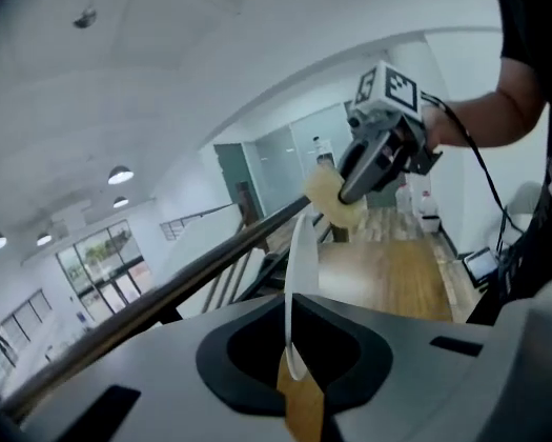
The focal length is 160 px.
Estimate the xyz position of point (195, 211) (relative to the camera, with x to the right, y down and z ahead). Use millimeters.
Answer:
(-2224, -262, 4159)

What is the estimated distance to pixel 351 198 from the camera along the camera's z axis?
18.2cm

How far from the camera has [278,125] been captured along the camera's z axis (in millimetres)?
3704

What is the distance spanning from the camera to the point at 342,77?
7.999ft

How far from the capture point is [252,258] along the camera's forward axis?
261.8cm

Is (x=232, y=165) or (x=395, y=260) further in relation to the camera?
(x=232, y=165)

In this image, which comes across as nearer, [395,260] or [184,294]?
[184,294]

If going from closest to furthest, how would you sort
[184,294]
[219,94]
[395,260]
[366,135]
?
[366,135] < [184,294] < [395,260] < [219,94]

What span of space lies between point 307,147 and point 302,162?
392mm

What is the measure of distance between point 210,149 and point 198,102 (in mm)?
1279

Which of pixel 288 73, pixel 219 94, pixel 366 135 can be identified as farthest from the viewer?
pixel 219 94

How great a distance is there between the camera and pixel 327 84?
2655 millimetres

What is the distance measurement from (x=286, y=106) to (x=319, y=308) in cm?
429.2

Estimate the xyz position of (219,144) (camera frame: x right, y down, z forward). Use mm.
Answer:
(-1391, -1828, 3535)

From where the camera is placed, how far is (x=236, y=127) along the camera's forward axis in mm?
3828

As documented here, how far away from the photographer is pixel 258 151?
4.395 metres

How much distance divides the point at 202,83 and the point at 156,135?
2213 millimetres

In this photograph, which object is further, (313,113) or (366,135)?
(313,113)

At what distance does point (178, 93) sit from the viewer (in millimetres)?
2248

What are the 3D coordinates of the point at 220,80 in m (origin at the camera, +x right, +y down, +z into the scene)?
(-0.829, -1.982, 1.760)

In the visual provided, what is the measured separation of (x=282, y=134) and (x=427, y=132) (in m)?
4.238

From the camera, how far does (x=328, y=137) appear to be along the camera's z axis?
3.247 metres

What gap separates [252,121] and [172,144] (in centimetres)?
214.7
